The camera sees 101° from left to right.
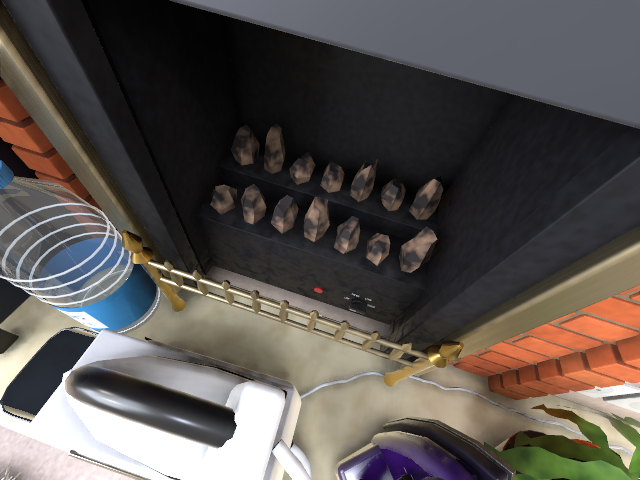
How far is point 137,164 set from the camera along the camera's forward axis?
31.2 centimetres

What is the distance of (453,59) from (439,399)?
1.945ft

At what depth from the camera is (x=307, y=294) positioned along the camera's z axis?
610mm

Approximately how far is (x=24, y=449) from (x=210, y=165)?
0.729 m

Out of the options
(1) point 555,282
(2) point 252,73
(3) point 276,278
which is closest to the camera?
(1) point 555,282

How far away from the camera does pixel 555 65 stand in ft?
0.473

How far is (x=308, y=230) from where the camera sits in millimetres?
467

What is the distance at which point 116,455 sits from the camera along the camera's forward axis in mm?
300

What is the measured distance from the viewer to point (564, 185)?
213mm

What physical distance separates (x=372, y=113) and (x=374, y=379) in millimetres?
507

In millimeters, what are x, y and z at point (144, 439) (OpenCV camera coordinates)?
(-177, 201, 267)

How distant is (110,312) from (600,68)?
0.622 m

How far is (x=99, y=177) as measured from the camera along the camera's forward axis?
324mm

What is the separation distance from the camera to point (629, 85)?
0.142m

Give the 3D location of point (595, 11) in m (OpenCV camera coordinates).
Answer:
(0.131, -0.108, 0.126)

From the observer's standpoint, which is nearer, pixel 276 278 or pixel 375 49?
pixel 375 49

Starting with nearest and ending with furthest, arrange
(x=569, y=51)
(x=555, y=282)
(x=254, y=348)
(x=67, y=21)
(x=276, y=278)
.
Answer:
(x=569, y=51), (x=67, y=21), (x=555, y=282), (x=254, y=348), (x=276, y=278)

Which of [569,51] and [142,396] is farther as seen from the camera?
[142,396]

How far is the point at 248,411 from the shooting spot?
0.765 ft

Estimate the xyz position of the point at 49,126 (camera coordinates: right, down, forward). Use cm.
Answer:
(-27.8, -11.7, 27.3)

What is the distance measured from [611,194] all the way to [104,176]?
491 mm

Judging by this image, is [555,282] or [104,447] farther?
[104,447]

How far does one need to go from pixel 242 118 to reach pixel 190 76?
163mm
